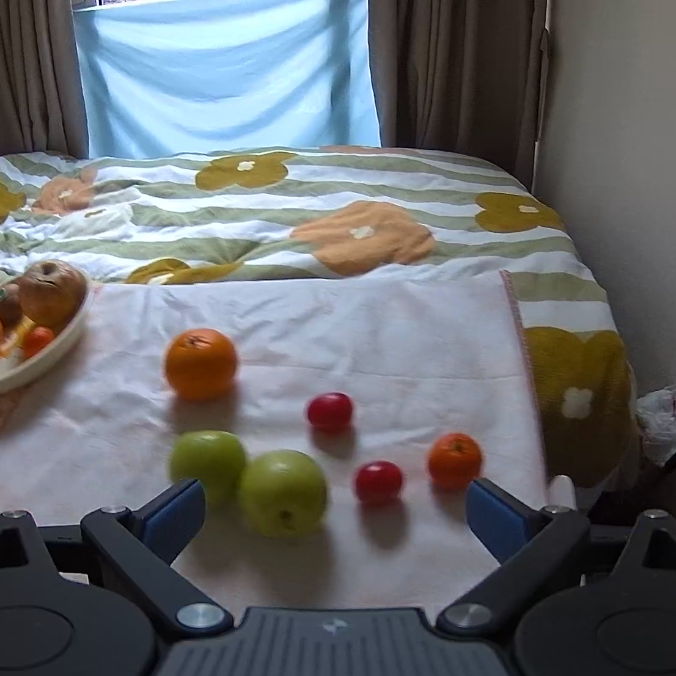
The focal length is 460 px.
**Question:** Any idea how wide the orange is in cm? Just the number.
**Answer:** 5.9

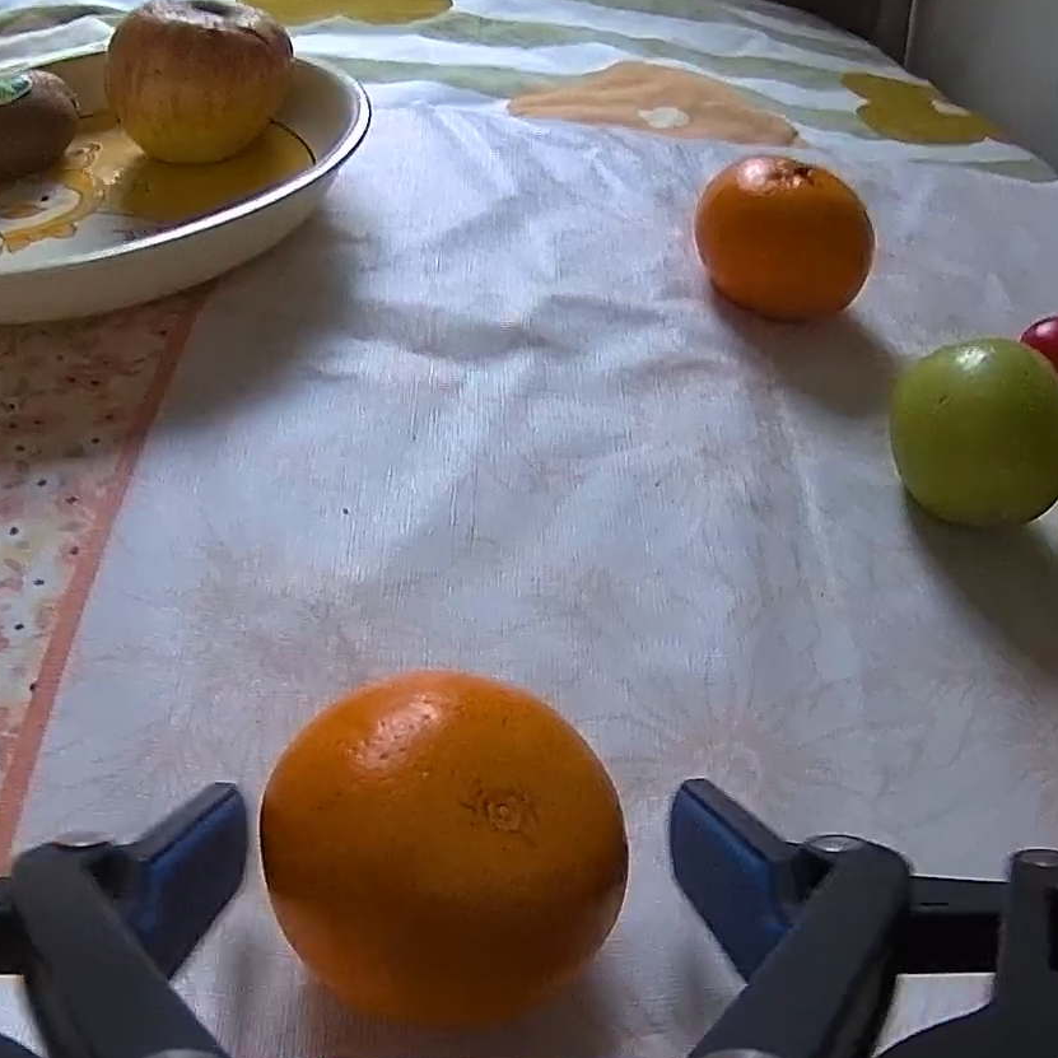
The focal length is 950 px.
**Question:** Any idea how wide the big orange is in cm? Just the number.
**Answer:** 5.1

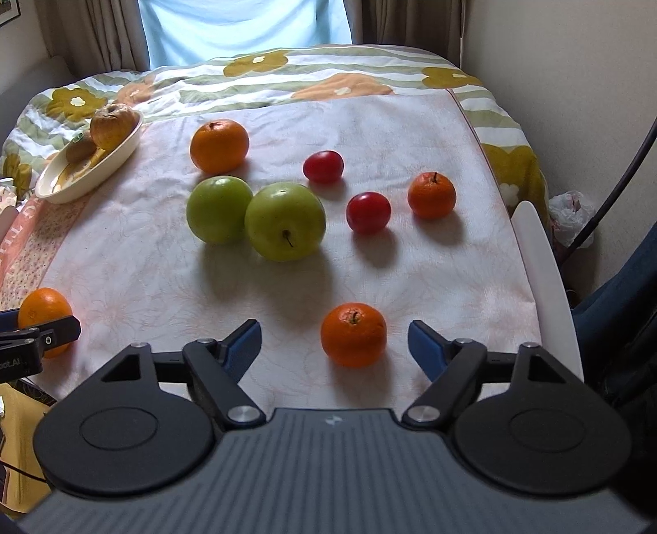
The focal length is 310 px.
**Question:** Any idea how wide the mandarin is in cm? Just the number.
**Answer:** 3.6

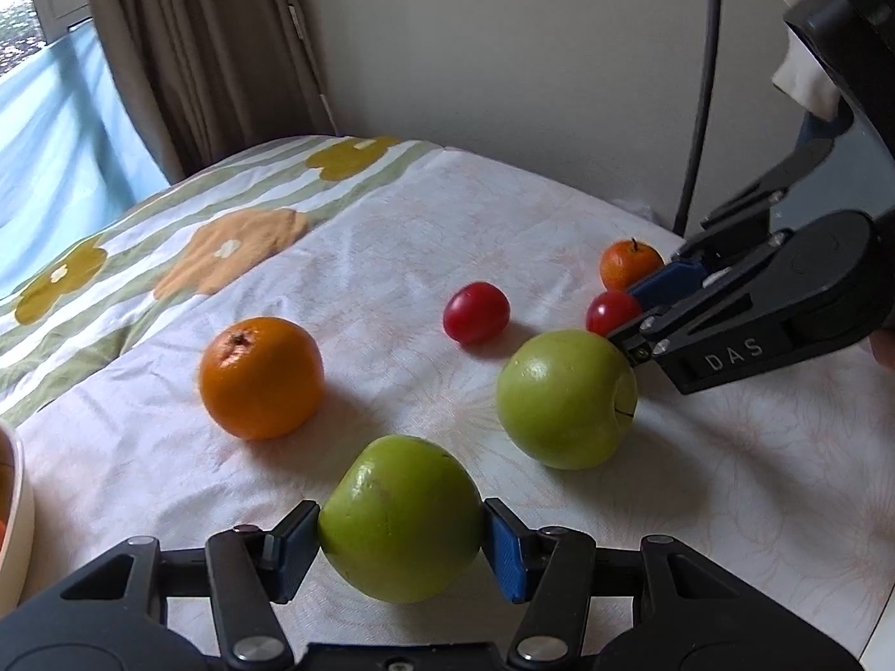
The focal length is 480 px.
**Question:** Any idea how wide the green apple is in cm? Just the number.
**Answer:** 4.3

